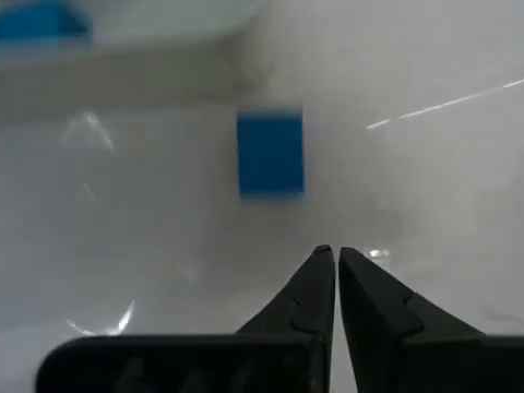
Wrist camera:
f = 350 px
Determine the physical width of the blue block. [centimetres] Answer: approx. 2.9 cm
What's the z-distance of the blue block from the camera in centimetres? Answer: approx. 15.5 cm
